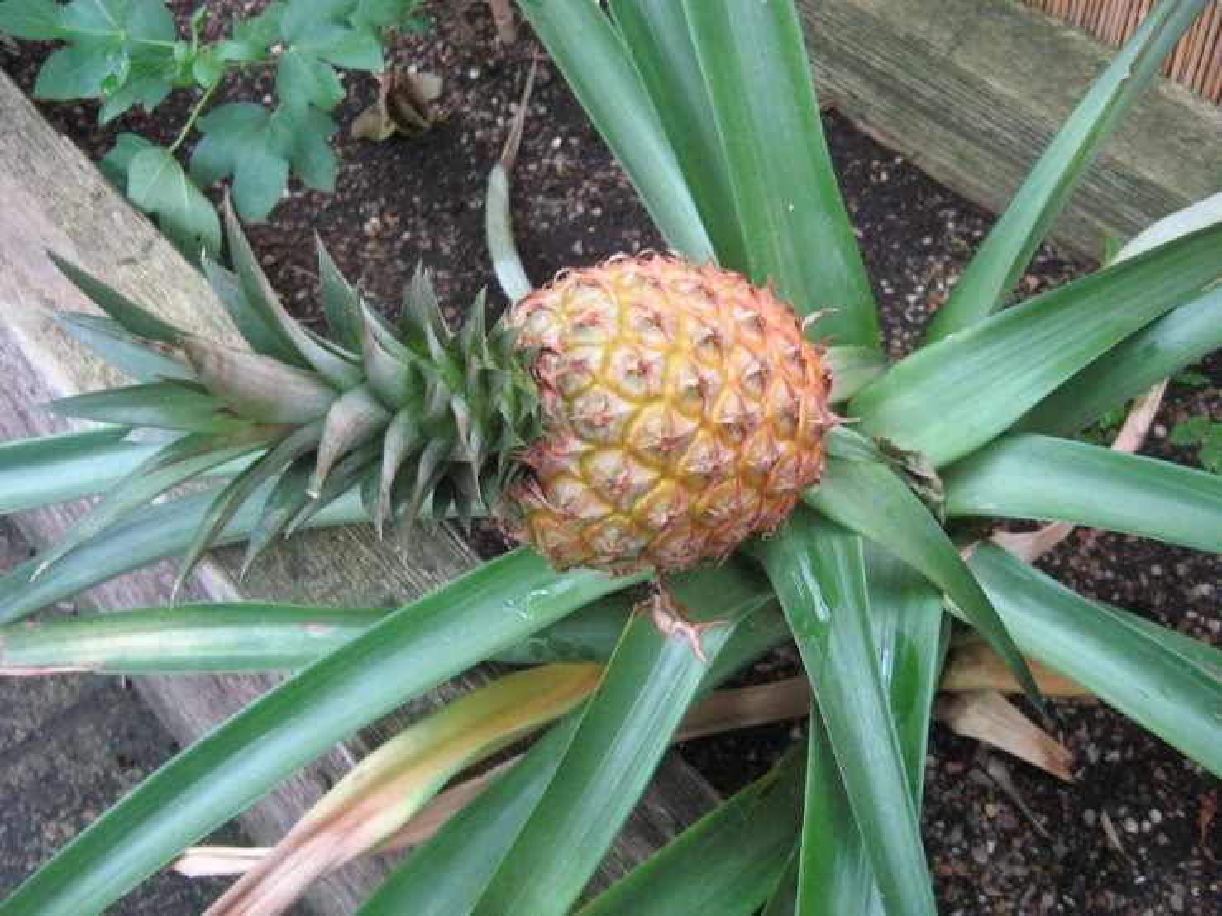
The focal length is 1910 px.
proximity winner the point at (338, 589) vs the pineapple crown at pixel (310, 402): pineapple crown at pixel (310, 402)
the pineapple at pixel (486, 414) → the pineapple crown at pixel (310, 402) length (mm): 60
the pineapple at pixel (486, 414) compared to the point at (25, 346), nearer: pineapple at pixel (486, 414)
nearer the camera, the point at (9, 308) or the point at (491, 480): point at (491, 480)
